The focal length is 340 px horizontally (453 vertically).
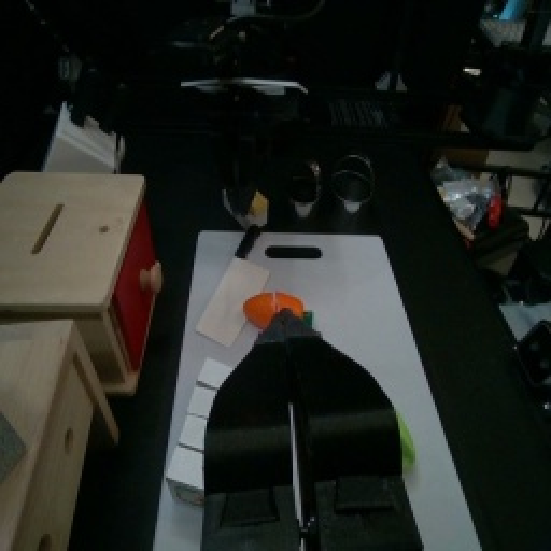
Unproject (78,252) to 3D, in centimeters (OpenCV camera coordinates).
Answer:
(-17.1, -1.6, 28.9)

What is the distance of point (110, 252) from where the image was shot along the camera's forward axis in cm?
29.2

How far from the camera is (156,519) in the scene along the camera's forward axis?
274 millimetres

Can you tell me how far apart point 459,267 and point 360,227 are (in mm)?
138

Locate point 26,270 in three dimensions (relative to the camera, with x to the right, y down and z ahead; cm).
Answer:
(-20.4, -0.5, 27.3)

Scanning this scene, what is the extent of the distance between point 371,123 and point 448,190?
11.10 inches

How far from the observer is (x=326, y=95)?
0.737 metres

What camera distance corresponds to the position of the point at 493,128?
645 millimetres

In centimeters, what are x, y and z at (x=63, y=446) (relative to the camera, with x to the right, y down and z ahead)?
(-13.5, 8.0, 21.1)

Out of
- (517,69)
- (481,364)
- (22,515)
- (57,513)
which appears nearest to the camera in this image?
(22,515)

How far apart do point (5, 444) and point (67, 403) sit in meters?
0.056

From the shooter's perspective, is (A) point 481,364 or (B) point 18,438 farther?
(A) point 481,364

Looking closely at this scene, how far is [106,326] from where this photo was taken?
0.278 m

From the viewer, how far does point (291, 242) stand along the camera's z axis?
0.463 m

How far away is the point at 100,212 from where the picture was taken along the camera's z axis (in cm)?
31.9

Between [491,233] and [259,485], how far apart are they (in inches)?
34.69

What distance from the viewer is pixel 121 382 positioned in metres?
0.323

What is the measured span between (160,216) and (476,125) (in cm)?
60.9

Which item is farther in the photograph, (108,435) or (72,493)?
(108,435)

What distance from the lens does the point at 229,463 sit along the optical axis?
0.229 ft

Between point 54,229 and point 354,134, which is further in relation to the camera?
point 354,134

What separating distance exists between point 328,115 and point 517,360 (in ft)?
1.610

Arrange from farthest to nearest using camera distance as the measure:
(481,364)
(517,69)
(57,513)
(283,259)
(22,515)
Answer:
1. (517,69)
2. (283,259)
3. (481,364)
4. (57,513)
5. (22,515)
